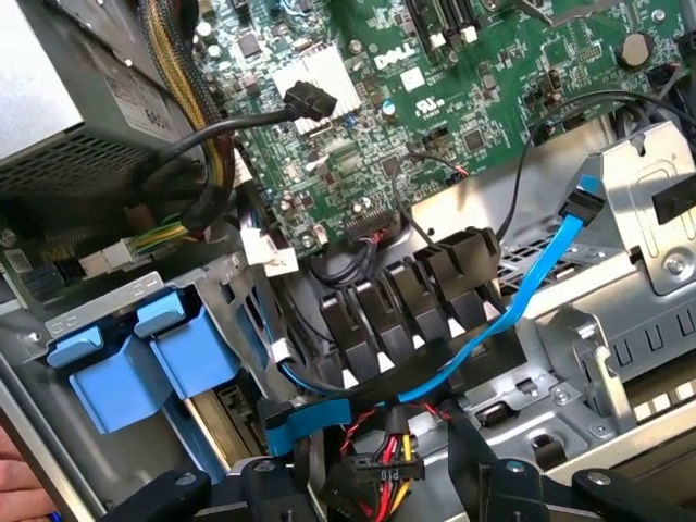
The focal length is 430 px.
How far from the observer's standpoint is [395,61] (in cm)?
27.8

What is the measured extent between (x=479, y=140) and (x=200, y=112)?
0.183m

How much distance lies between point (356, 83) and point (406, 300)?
15.0 cm

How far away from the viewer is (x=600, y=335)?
0.164m

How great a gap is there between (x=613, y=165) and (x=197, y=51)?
250 mm

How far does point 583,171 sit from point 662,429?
13.2 cm

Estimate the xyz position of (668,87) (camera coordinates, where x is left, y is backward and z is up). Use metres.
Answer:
(-0.202, -0.267, 0.112)

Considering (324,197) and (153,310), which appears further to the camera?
(324,197)

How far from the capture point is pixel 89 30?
0.542ft

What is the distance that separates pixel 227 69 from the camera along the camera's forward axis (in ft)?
0.888

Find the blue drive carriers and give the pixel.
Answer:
(170,352)

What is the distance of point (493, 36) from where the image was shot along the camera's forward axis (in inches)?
11.05

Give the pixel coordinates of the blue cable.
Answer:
(542,277)

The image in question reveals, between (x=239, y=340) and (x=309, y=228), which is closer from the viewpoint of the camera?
(x=239, y=340)

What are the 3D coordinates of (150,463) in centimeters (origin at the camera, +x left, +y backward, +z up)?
(9.1, -19.5, -9.1)

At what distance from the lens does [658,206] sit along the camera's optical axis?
195 millimetres

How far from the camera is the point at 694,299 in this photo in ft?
0.758

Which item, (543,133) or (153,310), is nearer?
(153,310)

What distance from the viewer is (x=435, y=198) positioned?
1.014 ft
